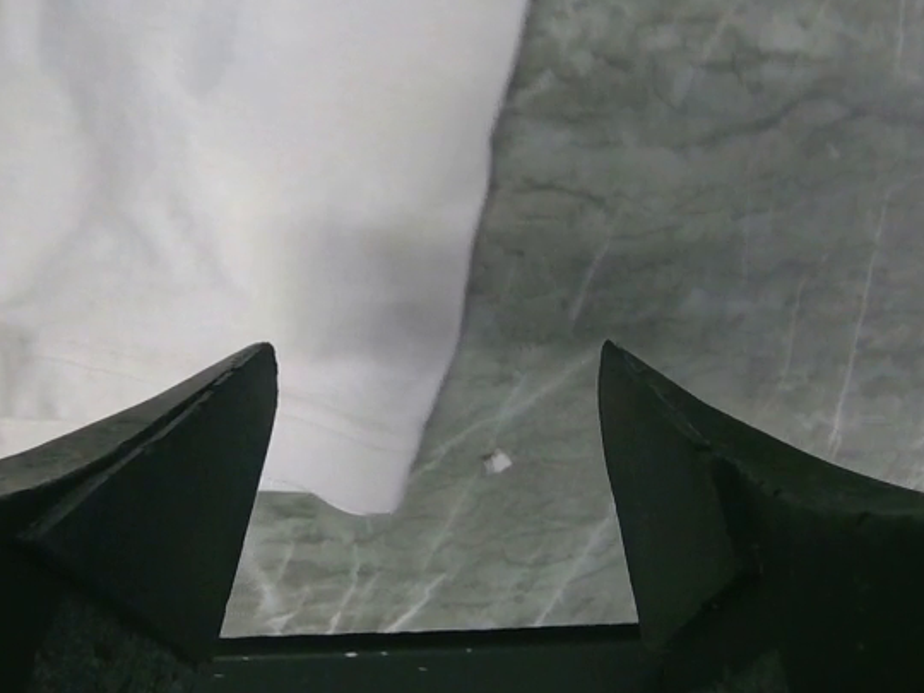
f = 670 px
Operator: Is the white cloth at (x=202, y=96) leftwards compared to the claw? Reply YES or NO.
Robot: YES
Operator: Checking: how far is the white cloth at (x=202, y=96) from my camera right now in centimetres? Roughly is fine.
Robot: About 17 cm
